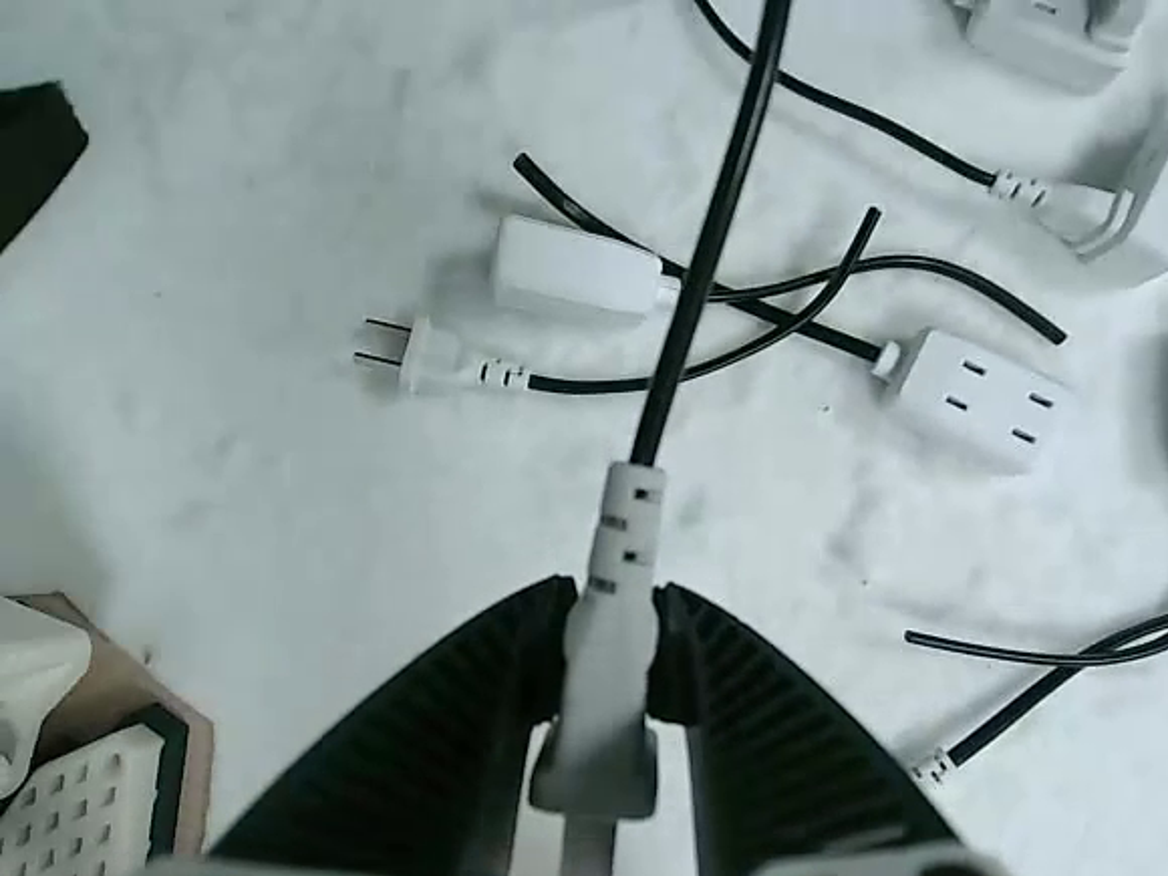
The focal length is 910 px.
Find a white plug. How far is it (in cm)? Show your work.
Pixel: (552, 270)
Edges: (577, 316), (593, 233)
Apparent size = √((593 - 577)² + (316 - 233)²) = 85 px
Physical size ≈ 2.5 cm
Distance = focal length × physical size / apparent size = 910 × 2.5 / 85 = 26.8 cm
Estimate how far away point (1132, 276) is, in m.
0.288
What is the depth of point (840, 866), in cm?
7.9
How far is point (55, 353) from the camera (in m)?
0.298
